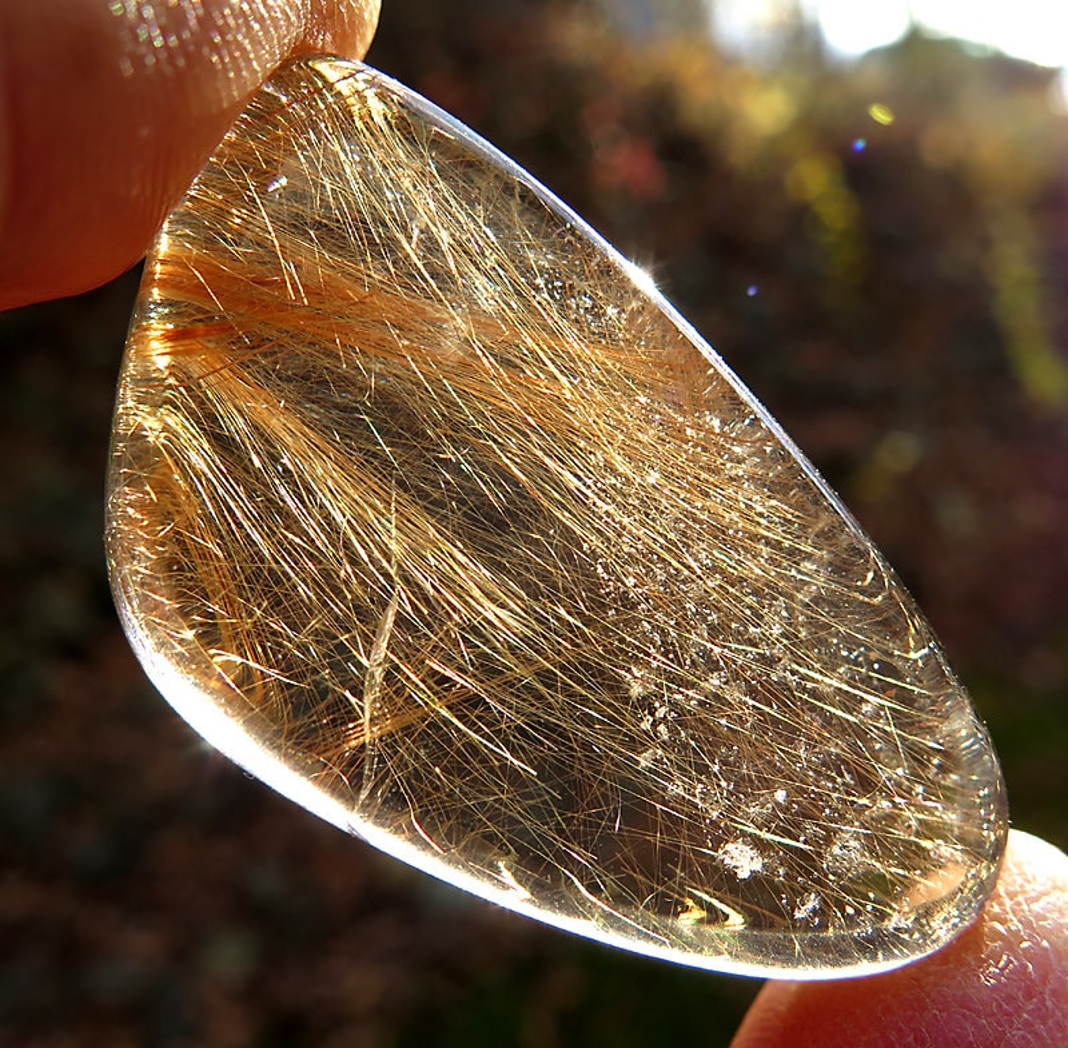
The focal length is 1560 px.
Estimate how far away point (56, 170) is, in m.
0.055
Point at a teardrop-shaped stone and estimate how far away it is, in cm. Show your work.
Position in the image: (522, 560)
Edges: (168, 219), (936, 947)
Size in the image = sqrt((936 - 168)^2 + (947 - 219)^2) = 1058 px
Real size ≈ 4.1 cm
Depth = focal length * real size / size in the image = 1560 * 4.1 / 1058 = 6.0 cm
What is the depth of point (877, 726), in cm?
6.1
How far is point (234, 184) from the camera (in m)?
0.060
